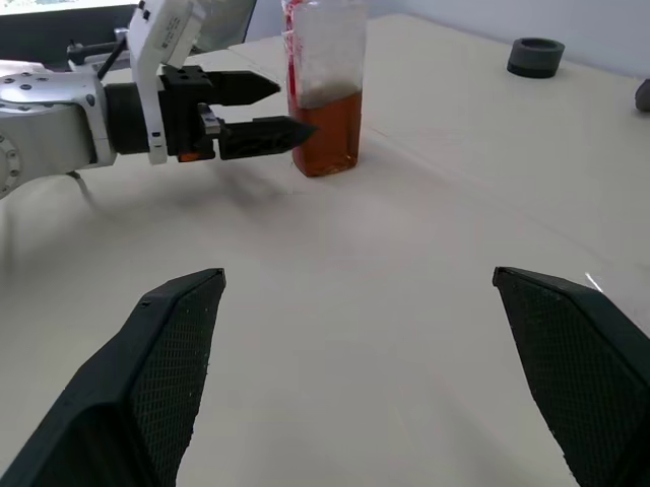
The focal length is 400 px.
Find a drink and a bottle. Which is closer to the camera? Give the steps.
Drink: at (330, 152), depth ≈ 34.6 cm
Bottle: at (326, 29), depth ≈ 29.0 cm
Comparison: 29.0 < 34.6
Closer: bottle
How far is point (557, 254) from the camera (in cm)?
27.7
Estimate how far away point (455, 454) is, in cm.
16.6
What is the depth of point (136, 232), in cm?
29.8
